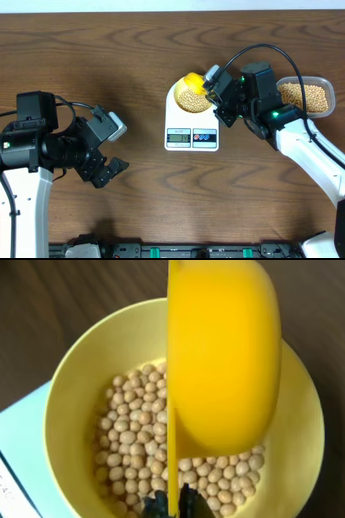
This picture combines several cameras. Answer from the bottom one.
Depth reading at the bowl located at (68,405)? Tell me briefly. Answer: It's 0.175 m away.
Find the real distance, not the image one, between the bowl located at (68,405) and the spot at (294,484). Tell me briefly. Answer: roughly 0.105 m
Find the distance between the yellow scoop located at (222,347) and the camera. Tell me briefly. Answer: 0.096 m or so.
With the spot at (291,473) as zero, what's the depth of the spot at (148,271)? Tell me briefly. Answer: The spot at (148,271) sits 0.129 m further back.
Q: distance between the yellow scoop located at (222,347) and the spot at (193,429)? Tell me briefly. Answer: Around 0.023 m.
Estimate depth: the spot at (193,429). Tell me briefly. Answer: Roughly 0.100 m.
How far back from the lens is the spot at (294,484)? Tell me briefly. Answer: It's 0.163 m away.
